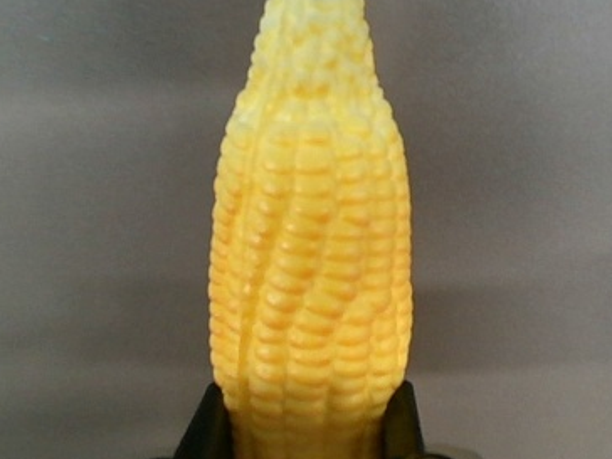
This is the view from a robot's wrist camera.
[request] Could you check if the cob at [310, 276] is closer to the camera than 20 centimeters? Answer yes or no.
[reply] yes
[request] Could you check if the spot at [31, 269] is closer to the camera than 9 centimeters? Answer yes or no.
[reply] no
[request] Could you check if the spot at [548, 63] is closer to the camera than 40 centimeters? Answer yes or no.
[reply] yes
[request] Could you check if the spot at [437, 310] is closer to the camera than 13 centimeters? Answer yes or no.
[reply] no
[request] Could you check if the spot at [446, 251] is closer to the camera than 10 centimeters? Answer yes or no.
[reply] no
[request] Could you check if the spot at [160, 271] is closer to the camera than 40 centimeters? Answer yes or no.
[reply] yes
